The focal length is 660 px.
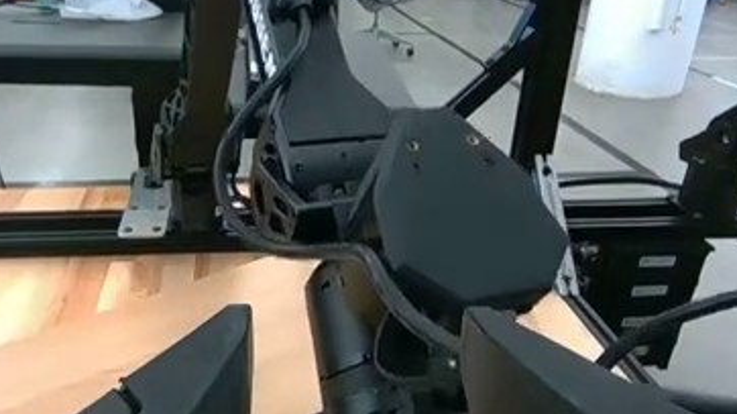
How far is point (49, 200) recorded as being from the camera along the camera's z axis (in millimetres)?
754

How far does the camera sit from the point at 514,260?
21.0 cm

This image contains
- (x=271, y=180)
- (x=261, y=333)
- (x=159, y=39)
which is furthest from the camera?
(x=159, y=39)

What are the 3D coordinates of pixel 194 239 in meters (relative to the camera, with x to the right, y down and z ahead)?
(-0.186, 0.035, 0.689)

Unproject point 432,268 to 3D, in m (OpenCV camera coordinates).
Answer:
(0.019, 0.018, 0.202)

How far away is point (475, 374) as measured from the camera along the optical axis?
100 mm

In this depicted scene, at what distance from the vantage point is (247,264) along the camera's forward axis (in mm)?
612

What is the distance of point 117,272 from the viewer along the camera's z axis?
64.8cm

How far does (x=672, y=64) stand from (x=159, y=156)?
3.727m

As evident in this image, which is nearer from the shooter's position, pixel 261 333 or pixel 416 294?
pixel 416 294

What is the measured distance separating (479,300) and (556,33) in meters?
0.535

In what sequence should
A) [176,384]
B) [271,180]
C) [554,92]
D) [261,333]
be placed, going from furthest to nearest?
[554,92]
[261,333]
[271,180]
[176,384]

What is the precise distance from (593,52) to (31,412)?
3918 mm

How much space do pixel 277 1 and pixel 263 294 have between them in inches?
11.50

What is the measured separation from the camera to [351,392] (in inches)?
10.12

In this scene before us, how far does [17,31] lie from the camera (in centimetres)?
95.6

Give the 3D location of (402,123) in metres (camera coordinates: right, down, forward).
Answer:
(0.011, -0.029, 0.229)

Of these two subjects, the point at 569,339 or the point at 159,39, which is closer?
the point at 569,339

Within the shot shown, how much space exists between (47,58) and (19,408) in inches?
24.49

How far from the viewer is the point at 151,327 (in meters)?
0.511

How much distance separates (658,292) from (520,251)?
69.1 cm

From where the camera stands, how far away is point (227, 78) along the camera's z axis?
55.6 cm

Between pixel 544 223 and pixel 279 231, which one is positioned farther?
pixel 279 231
